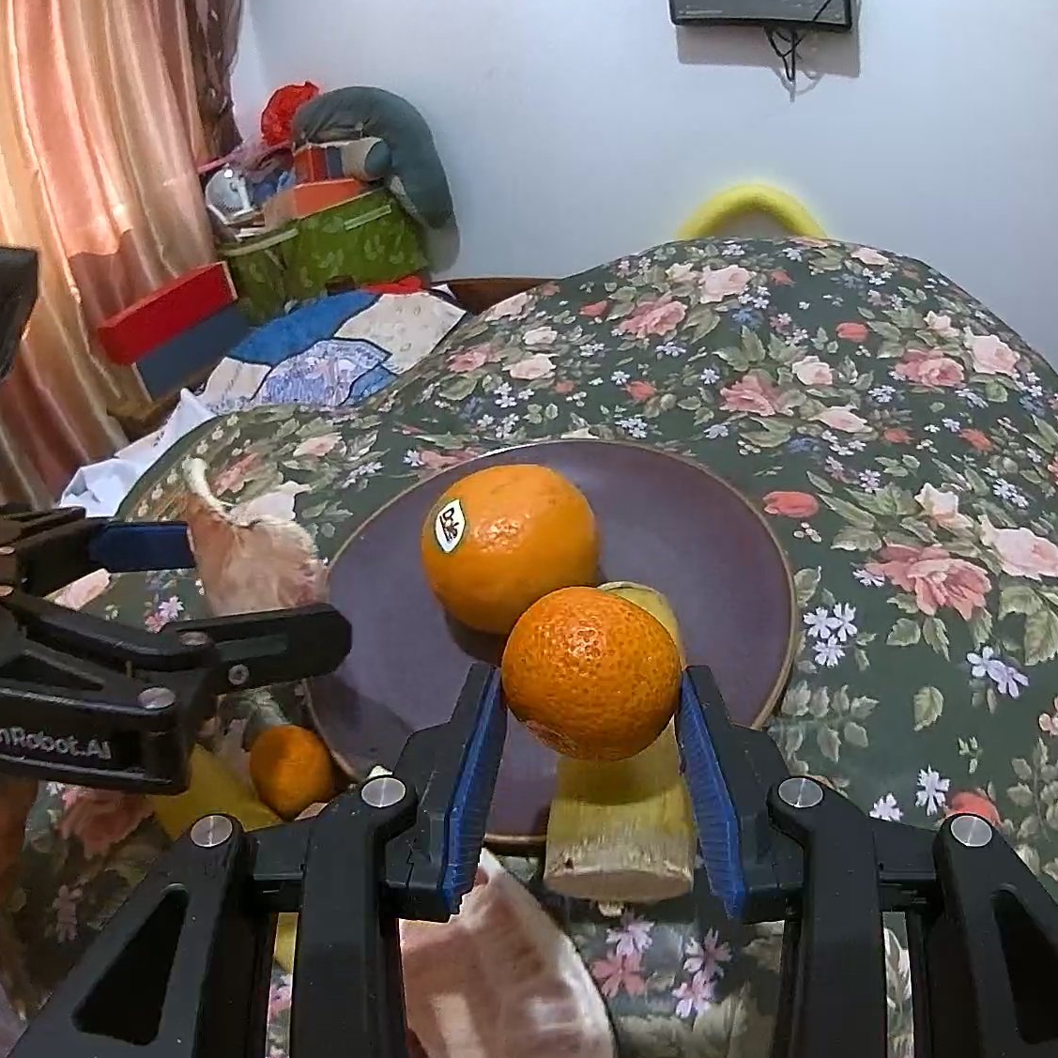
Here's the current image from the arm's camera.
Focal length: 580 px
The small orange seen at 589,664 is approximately 36 mm in width.
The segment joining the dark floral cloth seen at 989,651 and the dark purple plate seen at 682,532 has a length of 142 mm.
